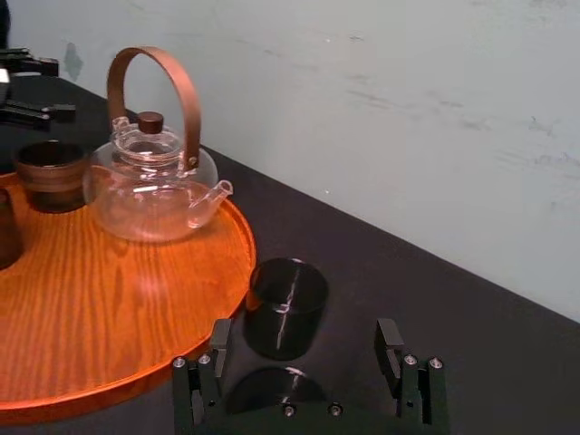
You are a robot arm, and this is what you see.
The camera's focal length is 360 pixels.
Which one is closer up, the spot at (x=478, y=253) or the spot at (x=224, y=22)?
Answer: The spot at (x=478, y=253).
Which object, the spot at (x=356, y=391) or the spot at (x=15, y=192), has more distance to the camera?
Answer: The spot at (x=15, y=192).
What depth does the camera see the spot at (x=182, y=225) at? Round it.
Answer: 0.37 meters.
Guess how far the spot at (x=461, y=420) is from the lens. Round it.
Answer: 0.28 meters.
